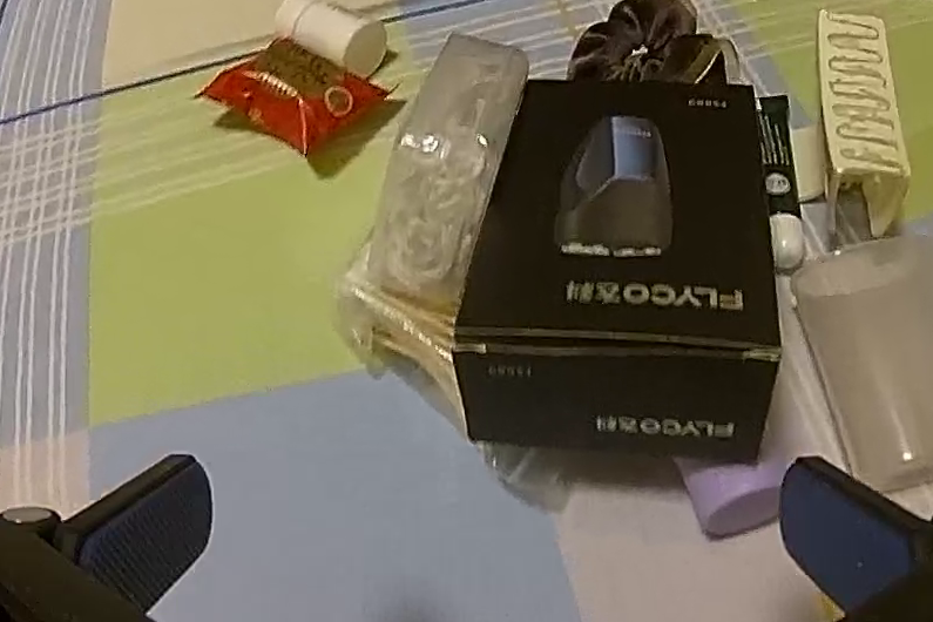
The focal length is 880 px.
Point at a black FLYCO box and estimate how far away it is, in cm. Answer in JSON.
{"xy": [615, 317], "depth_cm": 20.5}
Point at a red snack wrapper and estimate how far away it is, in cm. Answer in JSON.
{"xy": [289, 89], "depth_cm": 33.0}
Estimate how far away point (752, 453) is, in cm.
22.0
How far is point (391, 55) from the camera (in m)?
0.372
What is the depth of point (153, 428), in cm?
27.8
